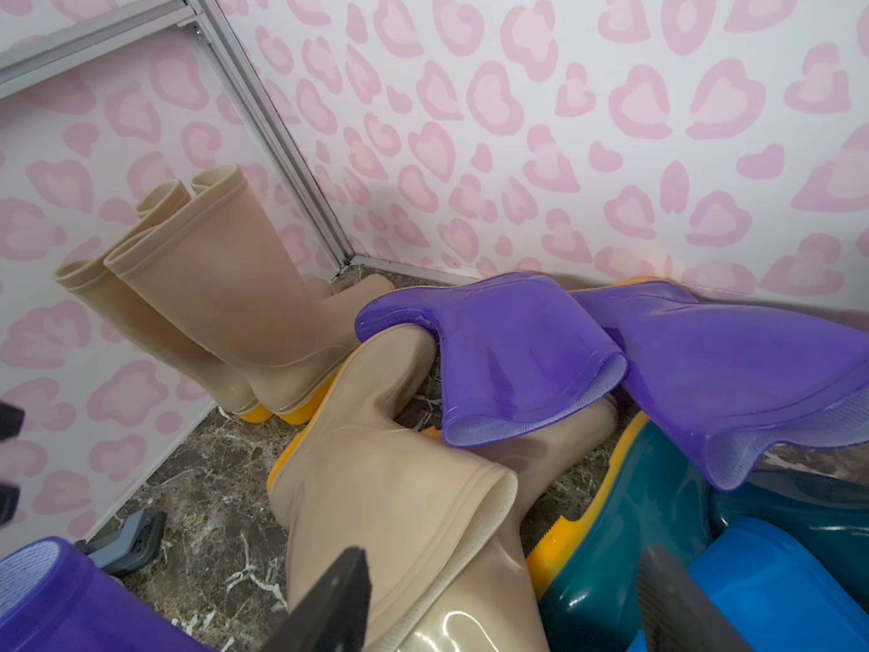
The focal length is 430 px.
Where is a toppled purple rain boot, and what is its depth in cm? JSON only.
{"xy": [531, 361], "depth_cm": 40.3}
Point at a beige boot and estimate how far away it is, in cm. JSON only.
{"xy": [206, 266], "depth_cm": 40.8}
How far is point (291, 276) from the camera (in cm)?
50.1
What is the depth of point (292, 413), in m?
0.540
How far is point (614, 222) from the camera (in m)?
0.499
